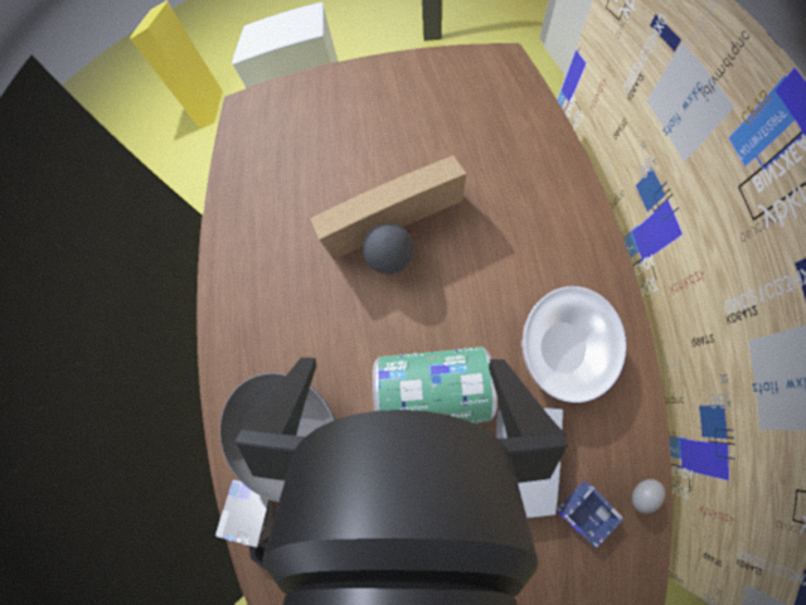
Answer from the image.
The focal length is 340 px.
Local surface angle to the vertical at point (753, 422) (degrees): 0°
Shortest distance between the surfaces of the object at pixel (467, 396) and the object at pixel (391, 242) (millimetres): 90 mm
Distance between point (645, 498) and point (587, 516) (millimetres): 73 mm
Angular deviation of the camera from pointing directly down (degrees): 15°
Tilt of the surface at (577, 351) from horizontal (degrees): 0°
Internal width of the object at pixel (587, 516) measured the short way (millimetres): 39 mm
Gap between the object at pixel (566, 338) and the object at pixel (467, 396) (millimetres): 38 mm
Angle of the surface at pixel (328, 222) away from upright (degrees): 90°
